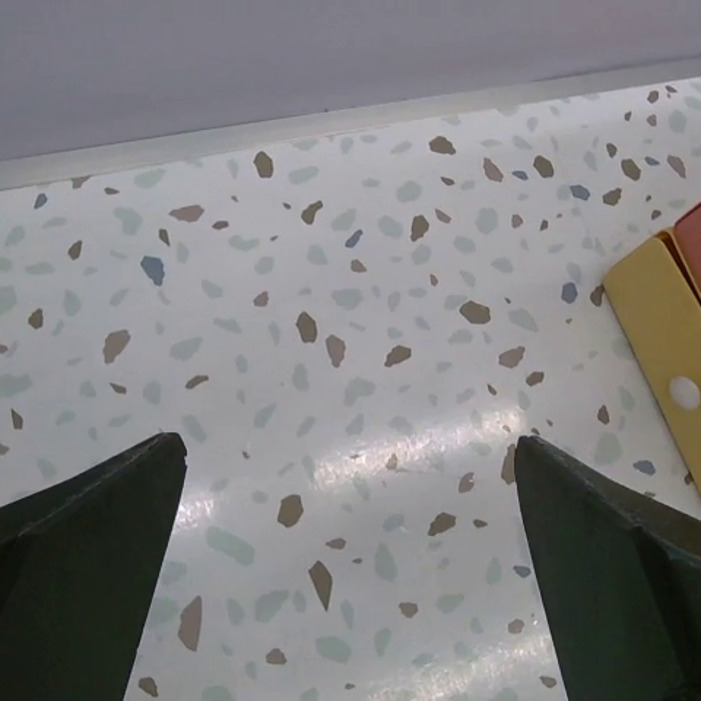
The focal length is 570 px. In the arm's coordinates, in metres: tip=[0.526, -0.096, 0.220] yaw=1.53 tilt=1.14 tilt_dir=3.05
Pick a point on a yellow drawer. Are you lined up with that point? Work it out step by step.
Yellow drawer: pixel (697, 387)
Spot straight below the gripper: (325, 493)
Offset right in the picture ≈ 0.217 m
Offset up in the picture ≈ 0.060 m
Picture right, in the arm's axes = (cos(yaw), sin(yaw)) = (cos(1.53), sin(1.53)) = (0.041, 0.999)
Picture up, in the arm's axes = (-sin(yaw), cos(yaw)) = (-0.999, 0.041)
Move = offset right · picture right + offset up · picture up = 0.217 · (0.041, 0.999) + 0.060 · (-0.999, 0.041) = (-0.051, 0.219) m
Goal = tip + move = (0.526, -0.096) + (-0.051, 0.219) = (0.475, 0.123) m
Length of the move = √((-0.051)² + 0.219²) = 0.225 m
Lined up (within 0.02 m)? 0.225 ≥ 0.02, so no
